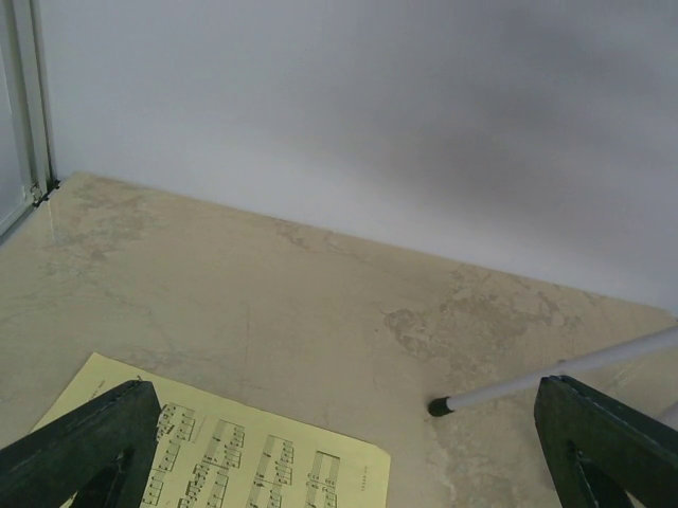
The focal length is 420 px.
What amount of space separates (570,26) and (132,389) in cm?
59.6

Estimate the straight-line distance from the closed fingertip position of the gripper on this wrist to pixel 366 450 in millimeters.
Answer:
340

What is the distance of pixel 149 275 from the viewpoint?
47.7cm

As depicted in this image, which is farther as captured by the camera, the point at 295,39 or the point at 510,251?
the point at 510,251

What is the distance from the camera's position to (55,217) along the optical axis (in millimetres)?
497

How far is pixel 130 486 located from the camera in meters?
0.084

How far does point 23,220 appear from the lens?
1.664 ft

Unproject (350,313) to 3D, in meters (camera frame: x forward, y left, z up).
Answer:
(0.536, -0.012, -0.076)

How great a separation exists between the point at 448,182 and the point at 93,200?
494mm

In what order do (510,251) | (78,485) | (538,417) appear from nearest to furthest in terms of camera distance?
(78,485), (538,417), (510,251)

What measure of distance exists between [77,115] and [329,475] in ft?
1.723

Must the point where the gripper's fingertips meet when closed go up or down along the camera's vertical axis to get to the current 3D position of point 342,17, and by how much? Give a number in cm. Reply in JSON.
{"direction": "up", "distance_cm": 30.7}

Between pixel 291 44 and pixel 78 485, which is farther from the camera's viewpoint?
pixel 291 44

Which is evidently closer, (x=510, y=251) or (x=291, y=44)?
(x=291, y=44)

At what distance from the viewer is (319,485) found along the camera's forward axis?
0.359 meters

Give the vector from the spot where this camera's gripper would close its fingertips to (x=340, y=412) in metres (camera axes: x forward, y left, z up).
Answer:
(0.327, 0.001, -0.127)

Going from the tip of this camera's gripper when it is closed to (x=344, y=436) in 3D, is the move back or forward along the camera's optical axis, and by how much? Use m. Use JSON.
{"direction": "forward", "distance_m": 0.305}

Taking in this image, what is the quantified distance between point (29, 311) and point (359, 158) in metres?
0.425

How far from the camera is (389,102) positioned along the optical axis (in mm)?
536

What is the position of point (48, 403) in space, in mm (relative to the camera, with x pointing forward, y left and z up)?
(339, 242, -123)

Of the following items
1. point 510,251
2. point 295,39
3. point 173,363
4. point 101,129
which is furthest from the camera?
point 510,251

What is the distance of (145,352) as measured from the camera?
0.401 meters

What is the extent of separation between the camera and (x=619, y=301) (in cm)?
80.2

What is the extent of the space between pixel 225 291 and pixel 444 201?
0.355m

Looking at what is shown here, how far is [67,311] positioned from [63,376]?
7.5 cm

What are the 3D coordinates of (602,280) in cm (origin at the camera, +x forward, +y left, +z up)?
(77.3, -49.3, -4.8)

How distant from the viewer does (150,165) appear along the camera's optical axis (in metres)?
0.577
